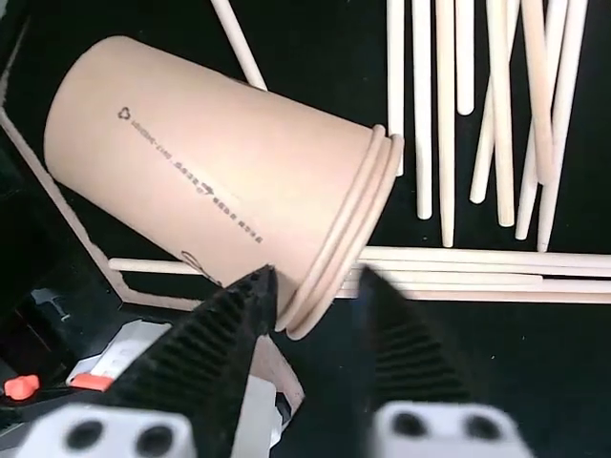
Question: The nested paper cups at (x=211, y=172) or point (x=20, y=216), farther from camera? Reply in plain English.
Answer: When the nested paper cups at (x=211, y=172) and point (x=20, y=216) are compared by camera distance, the farther is point (x=20, y=216).

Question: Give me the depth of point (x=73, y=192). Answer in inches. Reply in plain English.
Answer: Point (x=73, y=192) appears at a camera distance of 7.3 inches.

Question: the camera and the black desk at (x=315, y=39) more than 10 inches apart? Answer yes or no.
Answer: No.

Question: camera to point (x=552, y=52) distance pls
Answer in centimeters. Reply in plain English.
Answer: The range from the camera to point (x=552, y=52) is 14.7 centimeters.

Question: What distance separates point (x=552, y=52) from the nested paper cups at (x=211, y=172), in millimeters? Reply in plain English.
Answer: Straight-line distance, point (x=552, y=52) to the nested paper cups at (x=211, y=172): 121 millimeters.

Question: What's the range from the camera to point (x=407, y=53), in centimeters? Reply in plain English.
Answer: The distance between the lens and point (x=407, y=53) is 15.4 centimeters.

